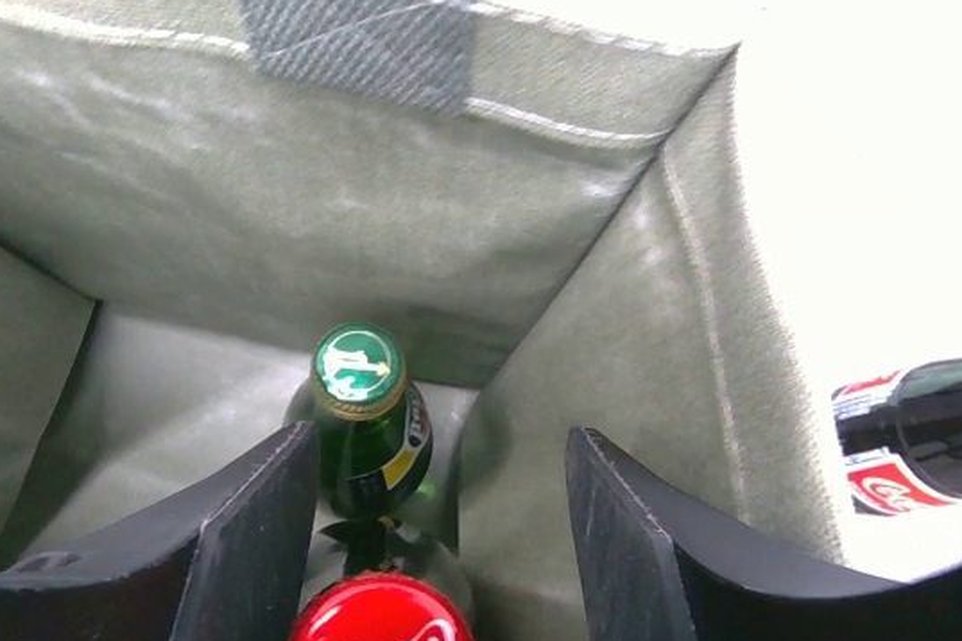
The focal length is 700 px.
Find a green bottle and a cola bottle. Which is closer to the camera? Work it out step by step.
Green bottle: pixel (362, 400), depth ≈ 20.1 cm
Cola bottle: pixel (930, 435), depth ≈ 25.4 cm
Depths: 20.1 < 25.4
Closer: green bottle
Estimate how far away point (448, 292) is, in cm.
24.7
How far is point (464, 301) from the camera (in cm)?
25.2
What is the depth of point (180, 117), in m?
0.181
